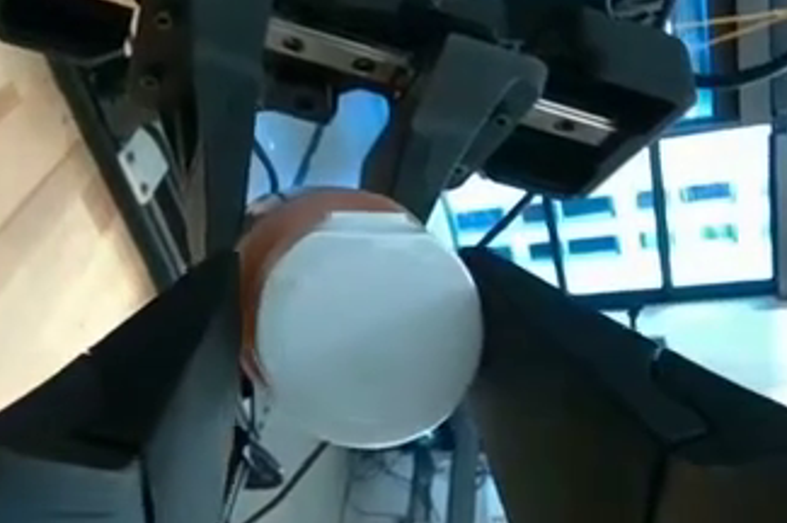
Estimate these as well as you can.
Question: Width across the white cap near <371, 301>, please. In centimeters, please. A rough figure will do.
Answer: Around 3 centimeters across.

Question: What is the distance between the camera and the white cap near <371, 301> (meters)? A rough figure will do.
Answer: Looks like 0.09 meters.

